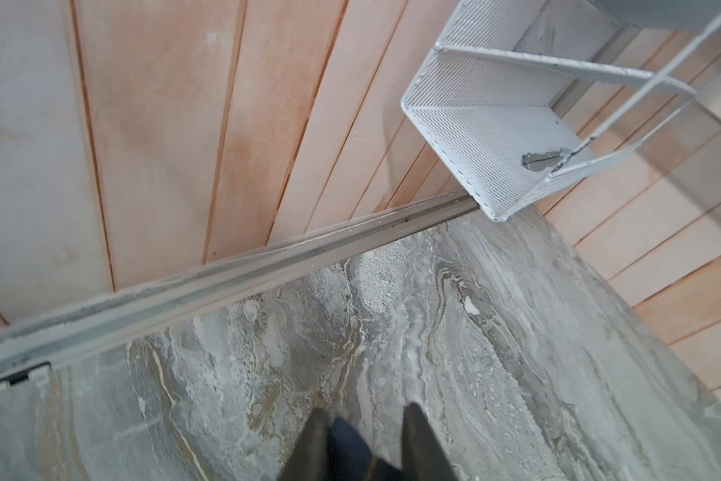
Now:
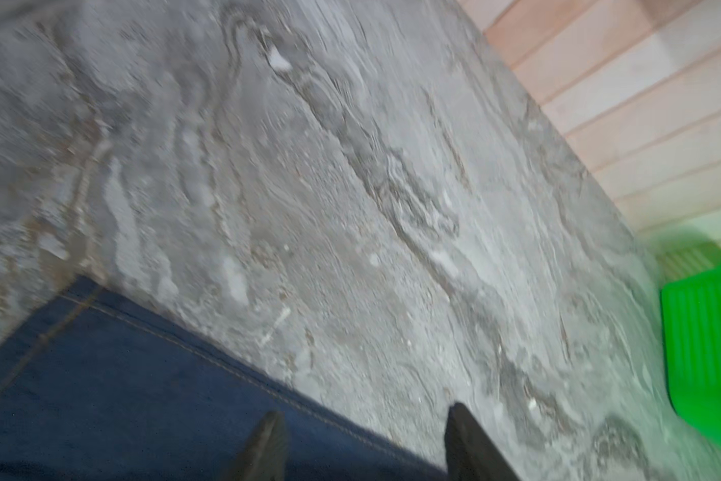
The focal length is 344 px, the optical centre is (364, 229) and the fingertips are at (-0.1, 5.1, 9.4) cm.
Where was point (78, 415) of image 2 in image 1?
out of view
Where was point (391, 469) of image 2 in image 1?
out of view
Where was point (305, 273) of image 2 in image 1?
out of view
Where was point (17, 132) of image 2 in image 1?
[319, 328]
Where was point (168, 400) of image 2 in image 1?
out of view
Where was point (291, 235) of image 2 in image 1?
[481, 467]
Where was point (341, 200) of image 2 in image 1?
[523, 443]
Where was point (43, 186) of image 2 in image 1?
[325, 369]
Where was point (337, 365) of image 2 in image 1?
out of view
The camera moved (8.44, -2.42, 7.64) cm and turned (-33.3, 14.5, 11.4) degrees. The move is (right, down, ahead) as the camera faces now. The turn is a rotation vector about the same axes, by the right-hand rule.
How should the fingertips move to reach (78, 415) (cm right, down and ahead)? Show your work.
Same point in image 1: out of view, so can't triangulate
Estimated depth ≈ 17.4 cm
Right of the camera ≈ -14.5 cm
Down from the camera ≈ 8.8 cm
From the fingertips = (right, down, depth) − fingertips = (-14.5, 8.8, 17.4) − (-0.1, 5.1, 9.4) = (-14.4, 3.7, 8.0) cm
Between the fingers? no
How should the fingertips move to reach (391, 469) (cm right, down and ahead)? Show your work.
Same point in image 1: out of view, so can't triangulate
Estimated depth ≈ 25.0 cm
Right of the camera ≈ 2.0 cm
Down from the camera ≈ 16.3 cm
From the fingertips = (right, down, depth) − fingertips = (2.0, 16.3, 25.0) − (-0.1, 5.1, 9.4) = (2.1, 11.2, 15.6) cm
Between the fingers? no
